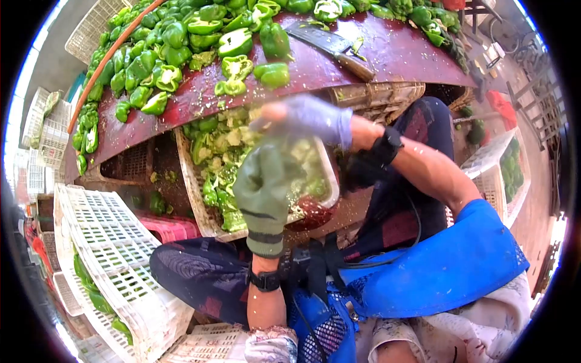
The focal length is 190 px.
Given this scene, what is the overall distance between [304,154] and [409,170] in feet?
0.86

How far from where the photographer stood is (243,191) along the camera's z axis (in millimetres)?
214

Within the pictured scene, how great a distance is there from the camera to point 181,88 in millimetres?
398

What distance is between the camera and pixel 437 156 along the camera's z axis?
0.21m

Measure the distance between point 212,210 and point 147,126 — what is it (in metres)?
0.31

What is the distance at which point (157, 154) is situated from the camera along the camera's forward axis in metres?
0.76

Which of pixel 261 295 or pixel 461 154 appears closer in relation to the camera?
pixel 261 295

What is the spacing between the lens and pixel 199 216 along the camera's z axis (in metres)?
0.42

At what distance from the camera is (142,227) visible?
428 mm

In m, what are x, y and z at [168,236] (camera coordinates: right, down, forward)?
(-0.369, 0.202, 0.456)

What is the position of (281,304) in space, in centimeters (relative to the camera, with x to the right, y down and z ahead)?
(-1.3, 21.3, 23.8)

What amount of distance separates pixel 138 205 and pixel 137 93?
581 millimetres

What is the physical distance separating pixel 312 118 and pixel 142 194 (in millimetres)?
963

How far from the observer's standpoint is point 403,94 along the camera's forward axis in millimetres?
401

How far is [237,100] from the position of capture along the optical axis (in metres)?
0.38

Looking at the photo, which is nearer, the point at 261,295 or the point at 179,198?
the point at 261,295

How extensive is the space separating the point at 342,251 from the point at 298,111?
0.873ft

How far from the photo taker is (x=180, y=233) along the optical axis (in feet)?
1.72

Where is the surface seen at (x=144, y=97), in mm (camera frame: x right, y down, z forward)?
(-415, -210, 382)

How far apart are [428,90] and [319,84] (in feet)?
2.71
